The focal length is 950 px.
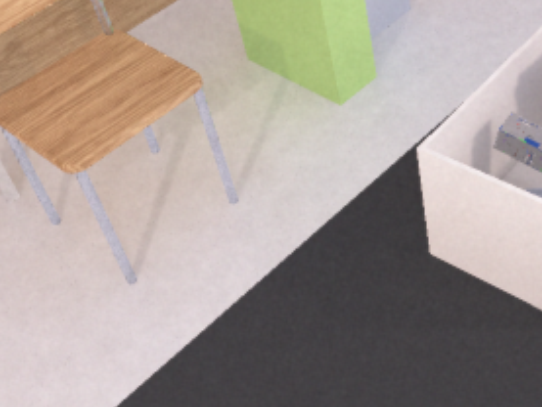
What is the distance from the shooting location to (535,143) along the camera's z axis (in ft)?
4.327

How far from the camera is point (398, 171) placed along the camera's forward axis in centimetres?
157.1

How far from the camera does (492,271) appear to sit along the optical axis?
134.2 centimetres

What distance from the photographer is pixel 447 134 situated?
1310 millimetres

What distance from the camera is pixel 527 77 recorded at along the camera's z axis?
1.428 m

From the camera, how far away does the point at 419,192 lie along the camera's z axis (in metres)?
1.526
